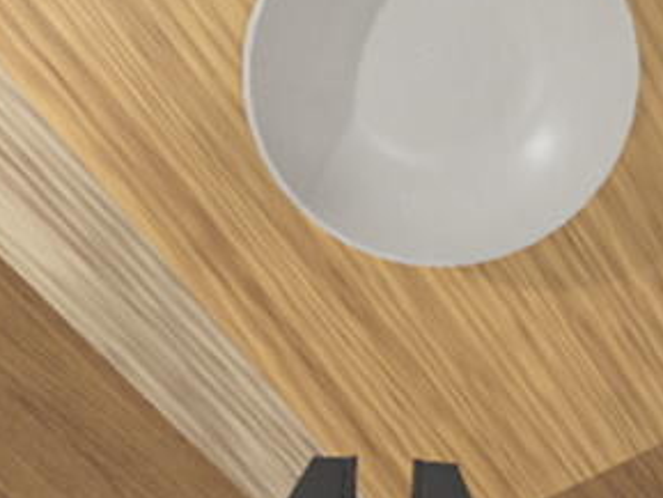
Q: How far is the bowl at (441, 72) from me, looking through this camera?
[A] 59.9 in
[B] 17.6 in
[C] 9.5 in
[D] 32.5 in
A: [B] 17.6 in
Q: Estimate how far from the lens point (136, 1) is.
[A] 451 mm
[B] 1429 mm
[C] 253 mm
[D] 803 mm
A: [A] 451 mm
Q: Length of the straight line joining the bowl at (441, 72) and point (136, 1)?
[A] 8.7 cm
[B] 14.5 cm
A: [B] 14.5 cm
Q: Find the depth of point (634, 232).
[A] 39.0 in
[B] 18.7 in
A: [B] 18.7 in
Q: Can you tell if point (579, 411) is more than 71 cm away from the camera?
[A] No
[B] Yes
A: [A] No
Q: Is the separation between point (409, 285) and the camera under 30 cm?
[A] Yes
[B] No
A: [B] No
